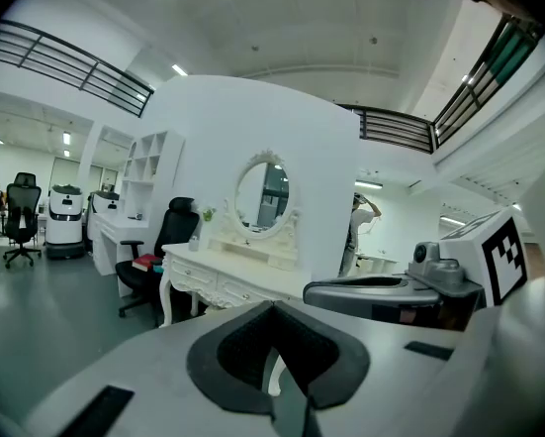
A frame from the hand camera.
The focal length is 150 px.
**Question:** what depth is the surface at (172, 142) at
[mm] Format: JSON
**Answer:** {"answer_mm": 1448}

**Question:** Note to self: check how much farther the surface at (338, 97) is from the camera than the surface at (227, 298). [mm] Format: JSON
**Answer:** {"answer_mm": 1754}

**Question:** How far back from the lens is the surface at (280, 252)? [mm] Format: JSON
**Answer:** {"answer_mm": 1025}

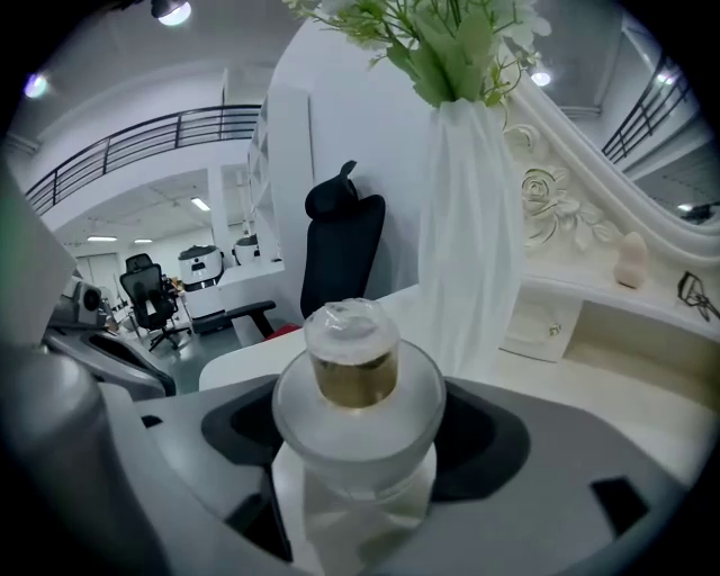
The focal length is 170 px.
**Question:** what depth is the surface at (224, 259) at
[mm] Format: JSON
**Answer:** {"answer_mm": 2144}

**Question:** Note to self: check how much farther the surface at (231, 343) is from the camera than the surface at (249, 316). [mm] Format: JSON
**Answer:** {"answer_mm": 733}

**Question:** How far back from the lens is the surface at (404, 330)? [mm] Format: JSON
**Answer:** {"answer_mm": 227}

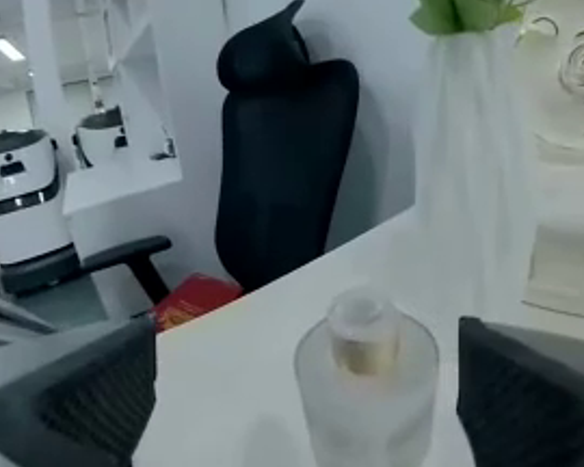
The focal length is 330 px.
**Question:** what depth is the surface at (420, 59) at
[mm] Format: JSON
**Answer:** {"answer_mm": 434}

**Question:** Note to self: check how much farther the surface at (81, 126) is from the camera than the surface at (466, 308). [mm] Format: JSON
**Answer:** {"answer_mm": 1813}

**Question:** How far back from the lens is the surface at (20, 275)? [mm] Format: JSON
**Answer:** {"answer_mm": 1858}

